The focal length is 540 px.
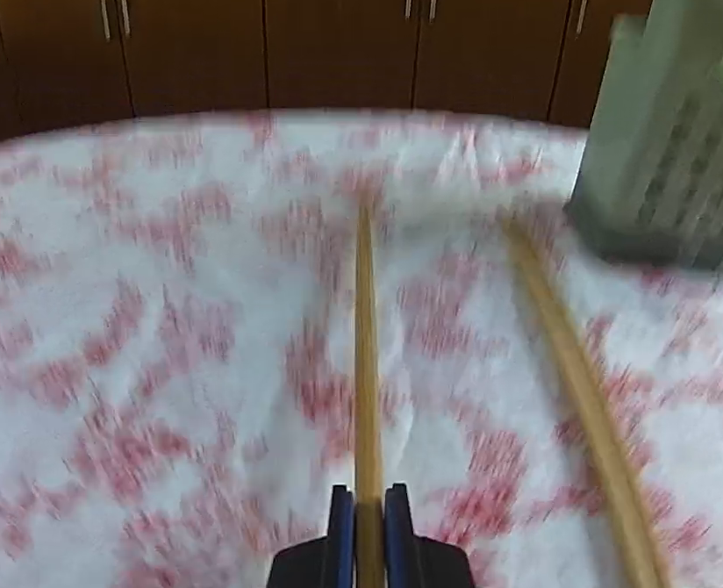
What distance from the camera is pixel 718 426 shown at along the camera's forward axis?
6.87 inches

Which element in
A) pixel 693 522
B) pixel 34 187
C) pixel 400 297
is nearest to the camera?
pixel 693 522

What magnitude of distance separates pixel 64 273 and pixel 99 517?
13.1 centimetres

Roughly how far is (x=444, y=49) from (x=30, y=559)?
1.41 meters

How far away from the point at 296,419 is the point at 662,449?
13.1 cm

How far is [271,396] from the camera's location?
0.18 m

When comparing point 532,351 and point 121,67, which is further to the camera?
point 121,67

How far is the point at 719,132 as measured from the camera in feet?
0.64

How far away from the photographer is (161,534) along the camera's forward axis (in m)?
0.14

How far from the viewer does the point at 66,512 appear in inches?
5.57

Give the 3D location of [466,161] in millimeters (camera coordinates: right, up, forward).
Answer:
(62, 80, 314)

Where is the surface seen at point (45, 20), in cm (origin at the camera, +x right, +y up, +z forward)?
(-85.0, 78.2, 115.4)

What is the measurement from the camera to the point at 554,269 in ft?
0.79

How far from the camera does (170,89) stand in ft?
4.40

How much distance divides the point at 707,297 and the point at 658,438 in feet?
0.35

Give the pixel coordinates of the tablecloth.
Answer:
(21,343)

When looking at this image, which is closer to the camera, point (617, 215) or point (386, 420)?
point (386, 420)

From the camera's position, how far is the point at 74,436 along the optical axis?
16.3cm
